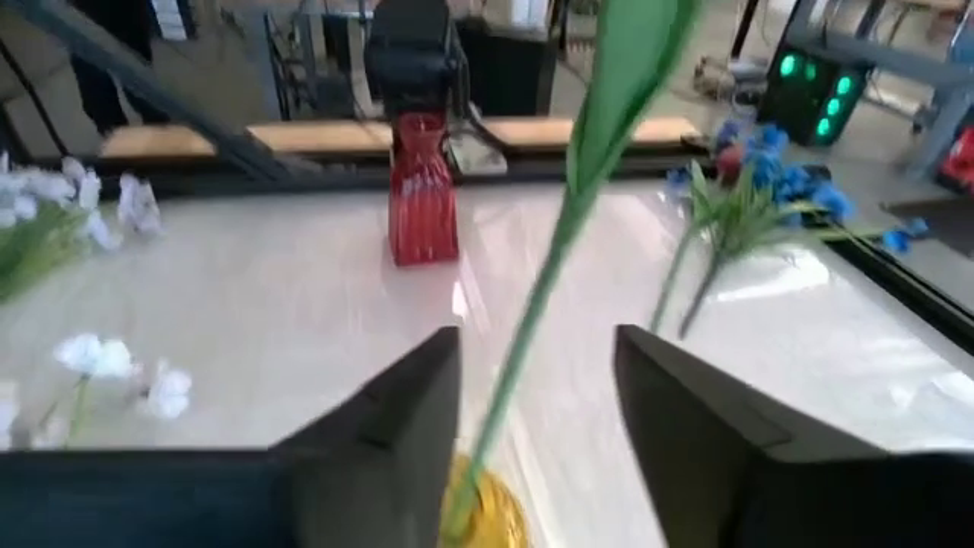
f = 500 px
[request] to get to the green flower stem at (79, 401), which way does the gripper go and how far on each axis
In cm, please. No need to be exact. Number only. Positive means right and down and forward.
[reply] [-25, 12, 14]
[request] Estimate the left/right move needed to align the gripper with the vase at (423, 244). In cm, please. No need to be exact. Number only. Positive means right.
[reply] -6
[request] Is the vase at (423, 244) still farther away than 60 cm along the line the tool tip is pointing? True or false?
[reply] False
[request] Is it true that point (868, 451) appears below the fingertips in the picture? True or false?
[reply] True
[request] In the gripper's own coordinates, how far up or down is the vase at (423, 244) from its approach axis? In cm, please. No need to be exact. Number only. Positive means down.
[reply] 6
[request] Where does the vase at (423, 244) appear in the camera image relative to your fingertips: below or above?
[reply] Above
